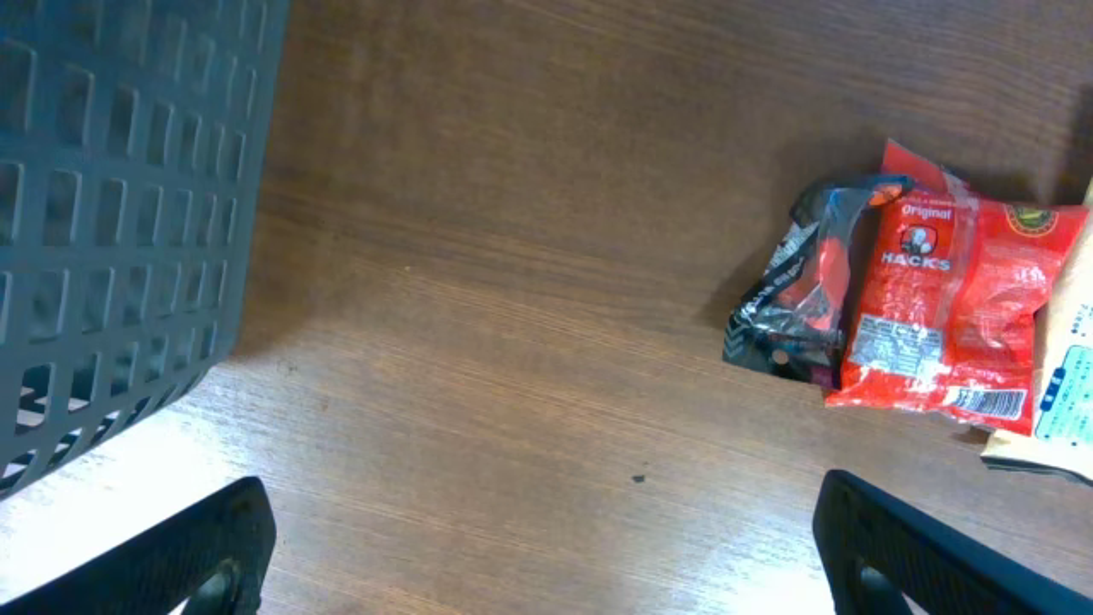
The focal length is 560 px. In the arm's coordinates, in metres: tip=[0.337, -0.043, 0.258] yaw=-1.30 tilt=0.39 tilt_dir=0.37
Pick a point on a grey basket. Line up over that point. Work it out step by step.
Grey basket: pixel (139, 77)
Spot straight below the gripper: (564, 334)
Error right in the picture ~ -0.172 m
Error up in the picture ~ 0.118 m
Picture right, in the arm's axes = (cos(yaw), sin(yaw)) = (cos(-1.30), sin(-1.30)) = (0.267, -0.964)
Picture up, in the arm's axes = (-sin(yaw), cos(yaw)) = (0.964, 0.267)
Move = error right * picture right + error up * picture up = -0.172 * (0.267, -0.964) + 0.118 * (0.964, 0.267) = (0.068, 0.197) m
Goal = tip + move = (0.337, -0.043) + (0.068, 0.197) = (0.405, 0.154) m
Distance to move = sqrt(0.068**2 + 0.197**2) = 0.208 m
Lined up to begin with (within 0.02 m)? 0.208 >= 0.02, so no
